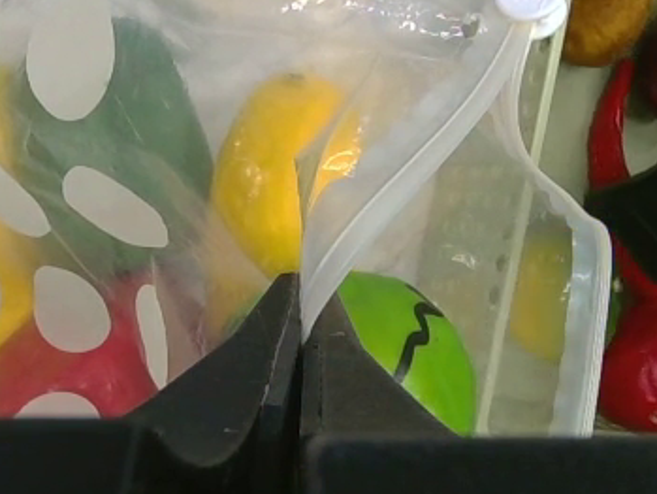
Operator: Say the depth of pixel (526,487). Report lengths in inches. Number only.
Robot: 1.2
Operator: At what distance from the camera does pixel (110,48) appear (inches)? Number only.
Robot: 7.8
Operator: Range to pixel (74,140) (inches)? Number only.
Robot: 7.6
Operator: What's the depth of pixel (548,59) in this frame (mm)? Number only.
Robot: 326
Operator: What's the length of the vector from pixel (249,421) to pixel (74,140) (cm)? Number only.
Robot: 13.7
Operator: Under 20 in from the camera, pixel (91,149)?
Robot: yes
